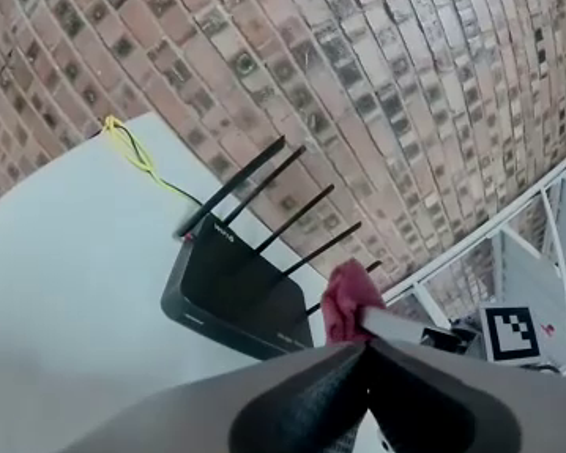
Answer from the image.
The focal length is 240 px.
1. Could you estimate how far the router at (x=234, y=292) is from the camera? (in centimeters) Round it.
34cm
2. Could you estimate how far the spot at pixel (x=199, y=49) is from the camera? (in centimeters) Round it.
46cm
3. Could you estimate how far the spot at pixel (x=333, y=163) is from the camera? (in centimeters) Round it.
61cm
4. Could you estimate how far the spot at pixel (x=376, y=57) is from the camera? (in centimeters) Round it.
46cm
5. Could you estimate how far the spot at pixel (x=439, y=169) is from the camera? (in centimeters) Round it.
62cm
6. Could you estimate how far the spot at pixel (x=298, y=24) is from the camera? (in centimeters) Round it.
43cm
